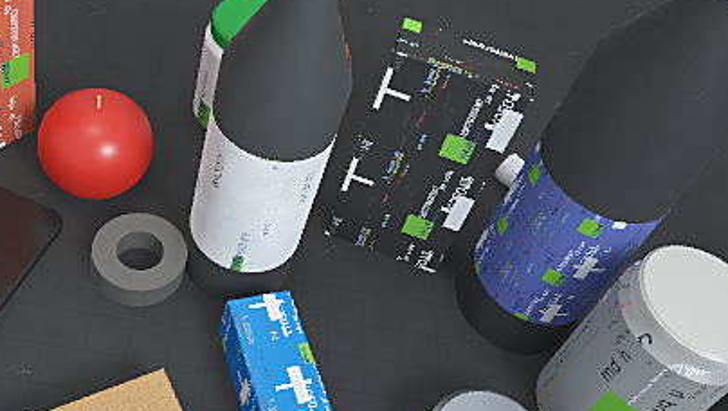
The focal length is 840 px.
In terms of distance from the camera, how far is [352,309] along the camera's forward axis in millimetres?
609

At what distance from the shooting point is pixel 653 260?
51.1 centimetres

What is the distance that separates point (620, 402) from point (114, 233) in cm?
33.9

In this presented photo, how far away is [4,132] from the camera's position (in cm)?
60.3

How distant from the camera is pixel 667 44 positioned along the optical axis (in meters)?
0.443

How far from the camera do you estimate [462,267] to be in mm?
648

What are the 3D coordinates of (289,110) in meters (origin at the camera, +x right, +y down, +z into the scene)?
(-0.040, -0.050, 0.445)

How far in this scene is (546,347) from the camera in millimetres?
624

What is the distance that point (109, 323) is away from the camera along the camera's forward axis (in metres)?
0.550

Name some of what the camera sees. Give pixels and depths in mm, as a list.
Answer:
- bottle [617, 155]: 476 mm
- jar [651, 357]: 493 mm

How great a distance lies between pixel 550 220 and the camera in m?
0.529

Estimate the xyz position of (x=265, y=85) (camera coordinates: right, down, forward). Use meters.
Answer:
(-0.052, -0.063, 0.440)
